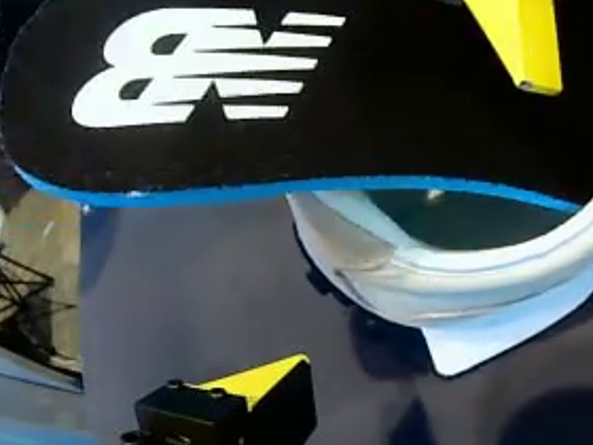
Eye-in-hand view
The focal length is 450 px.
Measured from the camera, pixel <458, 395> is 17.7 centimeters away.
Measured from the camera, pixel <473, 418> is 17.0 centimeters away.
Measured from the camera, pixel <134, 369> is 29.3 centimeters away.
Measured from the camera, pixel <270, 299> is 24.8 centimeters away.
Measured from the camera, pixel <185, 276> is 29.2 centimeters away.
Measured from the camera, pixel <138, 257> is 32.9 centimeters away.
